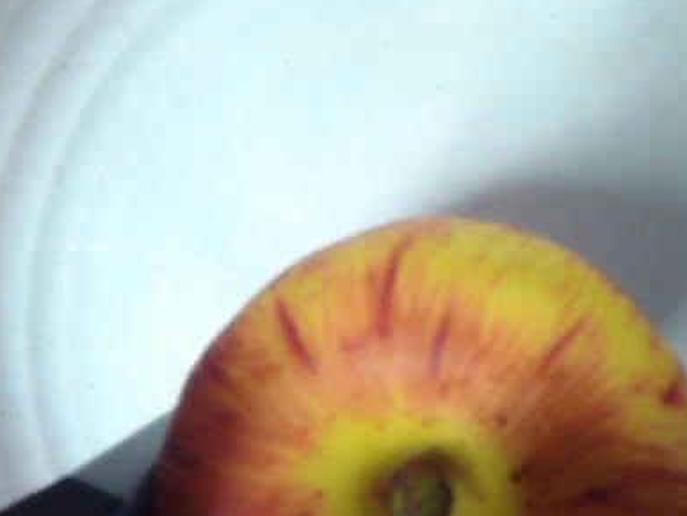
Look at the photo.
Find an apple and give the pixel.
(433, 449)
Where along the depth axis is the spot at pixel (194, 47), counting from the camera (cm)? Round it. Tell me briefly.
It's about 15 cm away.
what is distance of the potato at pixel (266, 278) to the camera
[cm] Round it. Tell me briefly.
No potato in view, so I can't say.
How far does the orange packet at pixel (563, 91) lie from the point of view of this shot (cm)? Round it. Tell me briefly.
I don't see an orange packet.
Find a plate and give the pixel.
(387, 38)
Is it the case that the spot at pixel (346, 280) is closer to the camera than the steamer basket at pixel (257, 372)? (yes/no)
I'd need a view that shows the steamer basket, and this one doesn't.
